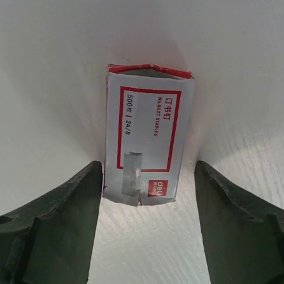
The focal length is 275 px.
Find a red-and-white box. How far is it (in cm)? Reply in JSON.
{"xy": [150, 119], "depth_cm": 12.4}
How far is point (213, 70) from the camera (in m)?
0.13
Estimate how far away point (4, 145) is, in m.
0.15
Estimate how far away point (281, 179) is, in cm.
15.2
